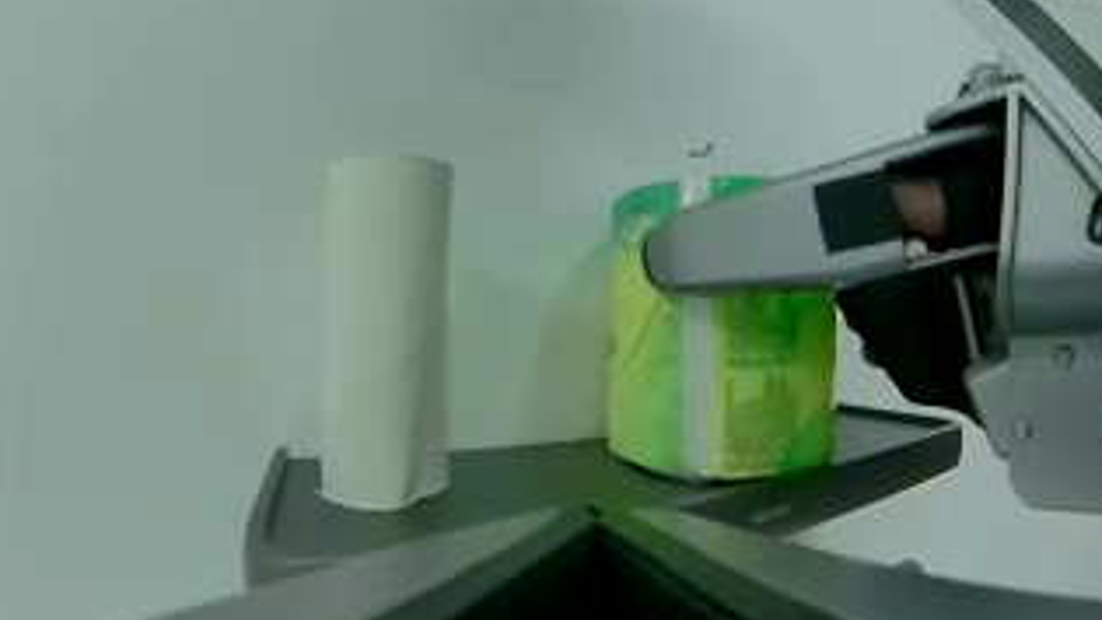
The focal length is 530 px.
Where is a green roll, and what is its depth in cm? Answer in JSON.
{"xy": [722, 383], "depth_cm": 16.7}
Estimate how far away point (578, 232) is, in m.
0.239
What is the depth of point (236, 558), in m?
0.160
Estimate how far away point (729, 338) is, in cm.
16.7
